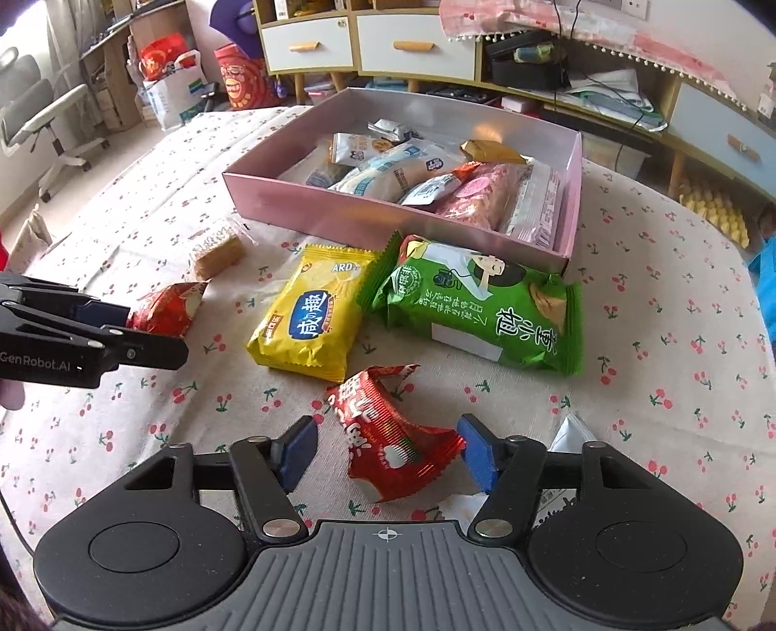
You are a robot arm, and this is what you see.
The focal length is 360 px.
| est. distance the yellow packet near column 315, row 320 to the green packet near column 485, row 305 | 0.09 meters |
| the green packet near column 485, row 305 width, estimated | 0.05 meters |
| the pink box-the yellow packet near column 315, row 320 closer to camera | the yellow packet |
